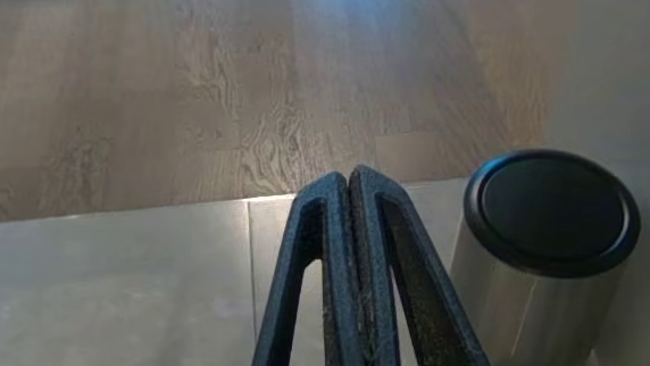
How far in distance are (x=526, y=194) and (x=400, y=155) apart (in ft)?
1.537

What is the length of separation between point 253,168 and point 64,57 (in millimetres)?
541

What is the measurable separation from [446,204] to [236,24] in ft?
2.167

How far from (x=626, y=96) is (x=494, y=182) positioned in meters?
0.190

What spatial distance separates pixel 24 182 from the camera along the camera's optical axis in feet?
4.256

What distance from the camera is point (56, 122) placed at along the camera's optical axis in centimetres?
140.5

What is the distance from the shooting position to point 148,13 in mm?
1649

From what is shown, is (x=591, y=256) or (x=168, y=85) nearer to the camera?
(x=591, y=256)

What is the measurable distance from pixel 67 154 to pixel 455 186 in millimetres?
710

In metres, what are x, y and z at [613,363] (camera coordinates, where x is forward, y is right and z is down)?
(0.976, 0.383, 0.242)

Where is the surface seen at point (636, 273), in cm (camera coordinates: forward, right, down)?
(90.5, 38.1, 11.2)

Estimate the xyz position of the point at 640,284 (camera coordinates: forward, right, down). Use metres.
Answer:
(0.901, 0.384, 0.126)

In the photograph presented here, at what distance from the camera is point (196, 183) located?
1290 mm

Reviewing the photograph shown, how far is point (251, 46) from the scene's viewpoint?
5.127 ft

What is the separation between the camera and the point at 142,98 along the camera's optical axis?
1451mm

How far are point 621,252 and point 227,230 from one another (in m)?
0.631

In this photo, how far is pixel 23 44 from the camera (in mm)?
1575

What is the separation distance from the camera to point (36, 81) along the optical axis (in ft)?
4.893

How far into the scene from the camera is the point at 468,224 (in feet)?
2.824
